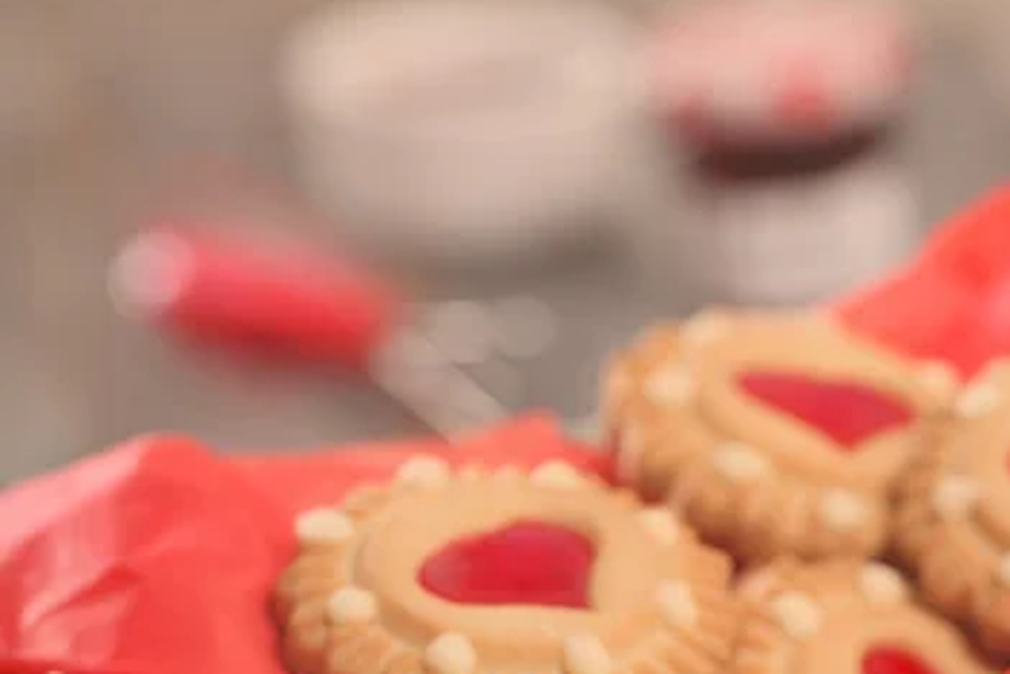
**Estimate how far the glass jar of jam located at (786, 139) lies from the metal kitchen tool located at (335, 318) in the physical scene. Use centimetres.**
12.2

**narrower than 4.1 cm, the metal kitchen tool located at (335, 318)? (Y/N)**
Y

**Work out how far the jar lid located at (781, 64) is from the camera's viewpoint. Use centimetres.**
98.1

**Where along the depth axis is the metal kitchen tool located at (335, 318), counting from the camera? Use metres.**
0.939

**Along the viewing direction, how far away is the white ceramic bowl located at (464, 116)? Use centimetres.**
97.5

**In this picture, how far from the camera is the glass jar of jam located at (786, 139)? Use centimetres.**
97.0

